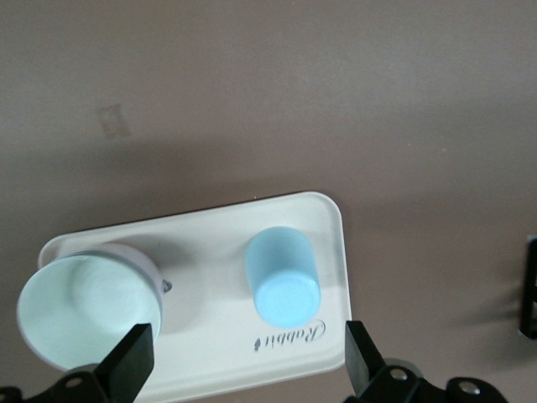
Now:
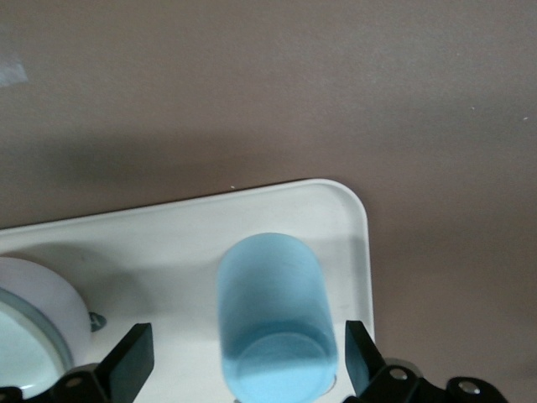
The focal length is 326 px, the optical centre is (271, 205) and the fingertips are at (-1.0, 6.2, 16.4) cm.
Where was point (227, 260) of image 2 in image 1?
[252, 244]
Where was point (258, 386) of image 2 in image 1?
[275, 310]
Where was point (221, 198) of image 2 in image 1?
[247, 205]
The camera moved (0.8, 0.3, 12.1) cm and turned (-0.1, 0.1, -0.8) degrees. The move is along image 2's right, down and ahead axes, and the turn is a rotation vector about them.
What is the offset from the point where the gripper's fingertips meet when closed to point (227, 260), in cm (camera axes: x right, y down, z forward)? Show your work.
In image 1: (252, 244)
Lens distortion: small
Without the rotation = (252, 244) rotated by (0.1, -0.1, 0.8) degrees = (251, 243)
Shift in x = 251 − 227 = 24 px
Pixels from centre = 251 − 271 = -20 px
Depth = (focal length × move right − pixels from centre × move ahead) ÷ shift = (326 × 0.8 − (-20) × 12.1) ÷ 24 = (260.8 − (-242)) ÷ 24 = 502.8 ÷ 24 = 20.9 cm
Right of the camera = (x − centre x) × depth ÷ focal length = (227 − 271) × 20.9 ÷ 326 = -2.8 cm
Down from the camera = (y − centre y) × depth ÷ focal length = (260 − 205) × 20.9 ÷ 326 = 3.5 cm
From the fingertips = (right, down, depth) − fingertips = (-2.8, 3.5, 20.9) − (-1.0, 6.2, 16.4) = (-1.8, -2.7, 4.5) cm
Between the fingers? no
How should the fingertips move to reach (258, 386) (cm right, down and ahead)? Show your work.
In image 1: (275, 310)
Lens distortion: small
Without the rotation = (275, 310) rotated by (0.1, -0.1, 0.8) degrees = (273, 309)
Shift in y = 309 − 386 = -77 px
Pixels from centre = 309 − 205 = 104 px
Depth = (focal length × move down − pixels from centre × move ahead) ÷ shift = (326 × 0.3 − 104 × 12.1) ÷ (-77) = (97.8 − 1258.4) ÷ (-77) = -1160.6 ÷ (-77) = 15.1 cm
Right of the camera = (x − centre x) × depth ÷ focal length = (258 − 271) × 15.1 ÷ 326 = -0.6 cm
Down from the camera = (y − centre y) × depth ÷ focal length = (386 − 205) × 15.1 ÷ 326 = 8.4 cm
From the fingertips = (right, down, depth) − fingertips = (-0.6, 8.4, 15.1) − (-1.0, 6.2, 16.4) = (0.4, 2.2, -1.3) cm
Between the fingers? no
